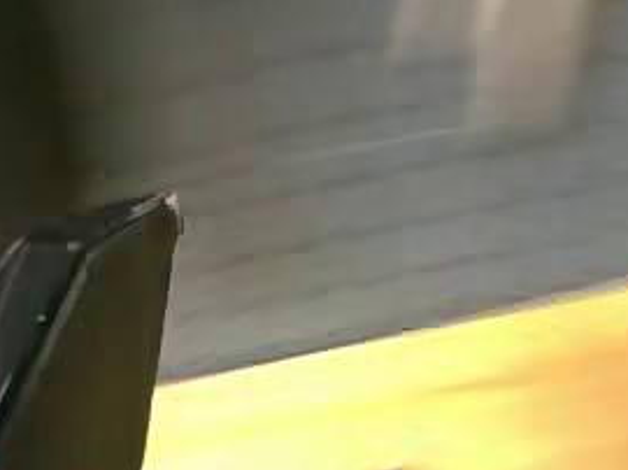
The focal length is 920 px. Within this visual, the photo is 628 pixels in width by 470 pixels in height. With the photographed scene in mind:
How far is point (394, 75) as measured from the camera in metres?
0.261

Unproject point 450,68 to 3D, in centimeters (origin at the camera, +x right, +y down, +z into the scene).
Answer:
(3.9, -4.8, 26.0)

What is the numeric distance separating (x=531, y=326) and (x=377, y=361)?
0.057 m

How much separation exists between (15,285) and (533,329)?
276mm

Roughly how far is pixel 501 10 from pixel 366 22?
3.7cm

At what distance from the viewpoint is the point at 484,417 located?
1.033 ft

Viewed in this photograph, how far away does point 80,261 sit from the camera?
0.081 m

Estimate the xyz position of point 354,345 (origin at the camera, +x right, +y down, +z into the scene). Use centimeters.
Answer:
(1.6, 4.1, 35.0)

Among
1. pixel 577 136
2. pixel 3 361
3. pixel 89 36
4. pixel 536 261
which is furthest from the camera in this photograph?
pixel 536 261

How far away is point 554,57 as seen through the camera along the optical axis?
0.259m

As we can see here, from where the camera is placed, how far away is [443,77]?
0.262 meters

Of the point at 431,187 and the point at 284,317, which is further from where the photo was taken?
the point at 284,317

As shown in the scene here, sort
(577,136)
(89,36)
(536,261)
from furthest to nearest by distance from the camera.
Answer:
1. (536,261)
2. (577,136)
3. (89,36)

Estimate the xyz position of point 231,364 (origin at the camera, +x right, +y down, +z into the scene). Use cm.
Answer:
(-3.0, 4.8, 35.5)

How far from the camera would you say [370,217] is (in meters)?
0.304

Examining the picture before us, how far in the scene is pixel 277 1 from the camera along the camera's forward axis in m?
0.243

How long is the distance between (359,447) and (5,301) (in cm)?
25.5

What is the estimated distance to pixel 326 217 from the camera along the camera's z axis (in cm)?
30.4

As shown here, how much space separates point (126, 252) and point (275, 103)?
183mm

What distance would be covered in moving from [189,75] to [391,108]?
0.194 feet

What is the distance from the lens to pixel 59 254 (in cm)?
8.2

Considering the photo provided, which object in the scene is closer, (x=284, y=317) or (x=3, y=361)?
(x=3, y=361)

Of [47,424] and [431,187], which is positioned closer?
[47,424]
